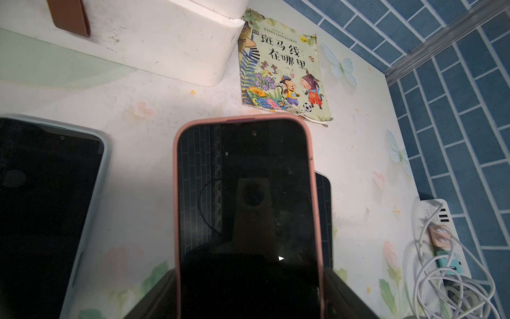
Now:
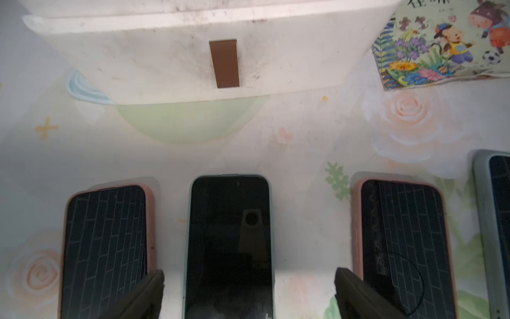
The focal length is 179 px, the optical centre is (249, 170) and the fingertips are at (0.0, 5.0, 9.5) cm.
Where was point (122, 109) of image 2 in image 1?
out of view
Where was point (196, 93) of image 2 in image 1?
[28, 25]
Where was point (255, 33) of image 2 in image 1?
out of view
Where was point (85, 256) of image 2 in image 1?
out of view
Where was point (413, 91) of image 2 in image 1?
[261, 111]
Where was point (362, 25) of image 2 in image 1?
[210, 33]
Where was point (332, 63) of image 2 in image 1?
[194, 59]
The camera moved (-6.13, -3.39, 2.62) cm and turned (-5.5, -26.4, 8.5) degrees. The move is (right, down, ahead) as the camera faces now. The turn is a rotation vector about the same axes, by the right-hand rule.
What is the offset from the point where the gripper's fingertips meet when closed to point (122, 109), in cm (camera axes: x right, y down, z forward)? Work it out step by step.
Same point in image 1: out of view, so can't triangulate
Depth by eye ≈ 18.8 cm
Right of the camera ≈ -13.3 cm
Down from the camera ≈ -6.1 cm
Offset = (right, down, depth) − fingertips = (-13.3, -6.1, 18.8) − (0.0, 5.0, 9.5) = (-13.3, -11.1, 9.3) cm
Between the fingers? no
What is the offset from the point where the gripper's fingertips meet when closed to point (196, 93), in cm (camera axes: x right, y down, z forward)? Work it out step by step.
Same point in image 1: (28, 25)
Lens distortion: small
With the camera's turn undone = (28, 25) rotated by (5.5, 26.4, -8.5) degrees = (148, 71)
Parallax in x = 148 − 196 = -48 px
Pixels from centre = 148 − 249 = -101 px
Depth = (focal length × move right − pixels from centre × move ahead) ÷ parallax = (179 × (-6.13) − (-101) × 2.62) ÷ (-48) = (-1097.27 − (-264.62)) ÷ (-48) = -832.65 ÷ (-48) = 17.3 cm
Right of the camera ≈ -5.2 cm
Down from the camera ≈ -7.0 cm
Offset = (right, down, depth) − fingertips = (-5.2, -7.0, 17.3) − (0.0, 5.0, 9.5) = (-5.2, -12.0, 7.8) cm
Between the fingers? no
